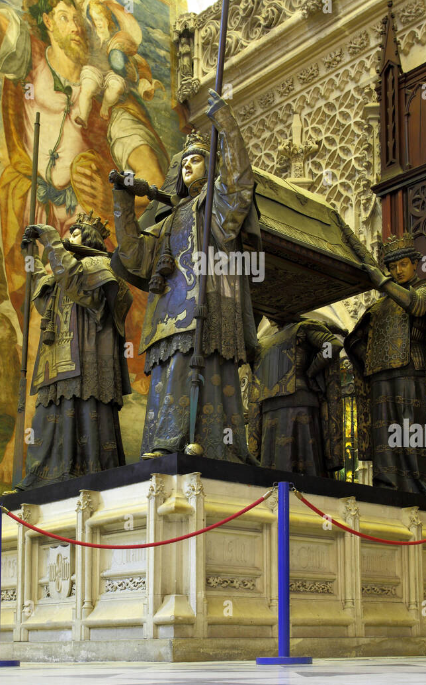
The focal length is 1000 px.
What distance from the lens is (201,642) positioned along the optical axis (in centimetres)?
495

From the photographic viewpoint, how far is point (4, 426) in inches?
433

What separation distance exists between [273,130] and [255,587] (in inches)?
326

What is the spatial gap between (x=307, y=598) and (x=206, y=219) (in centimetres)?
225

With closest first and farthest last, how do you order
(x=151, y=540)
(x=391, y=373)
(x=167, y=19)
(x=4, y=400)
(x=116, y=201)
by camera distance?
(x=151, y=540) → (x=116, y=201) → (x=391, y=373) → (x=4, y=400) → (x=167, y=19)

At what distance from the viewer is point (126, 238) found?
6602mm

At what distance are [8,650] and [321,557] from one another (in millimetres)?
1908

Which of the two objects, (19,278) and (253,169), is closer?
(253,169)

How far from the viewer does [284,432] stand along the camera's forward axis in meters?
7.91

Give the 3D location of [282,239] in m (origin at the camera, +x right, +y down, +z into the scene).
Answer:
(0.51, -0.75, 7.22)

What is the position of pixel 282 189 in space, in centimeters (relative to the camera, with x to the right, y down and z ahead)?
(55, -119, 775)

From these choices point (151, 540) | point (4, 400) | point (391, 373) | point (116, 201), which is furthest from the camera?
point (4, 400)

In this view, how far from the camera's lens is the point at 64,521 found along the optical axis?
587cm

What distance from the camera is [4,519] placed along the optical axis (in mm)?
6722

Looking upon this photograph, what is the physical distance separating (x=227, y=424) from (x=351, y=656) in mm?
1513

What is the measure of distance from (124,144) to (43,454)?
7028 millimetres

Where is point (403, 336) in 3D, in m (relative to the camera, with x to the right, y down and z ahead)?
(1.50, -0.04, 7.80)

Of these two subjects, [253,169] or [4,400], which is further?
[4,400]

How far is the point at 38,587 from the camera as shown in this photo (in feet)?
20.0

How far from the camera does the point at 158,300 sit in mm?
6516

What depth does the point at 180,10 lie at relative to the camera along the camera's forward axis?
14.4m

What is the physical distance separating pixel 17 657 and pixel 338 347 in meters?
3.38

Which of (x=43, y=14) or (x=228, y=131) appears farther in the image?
(x=43, y=14)
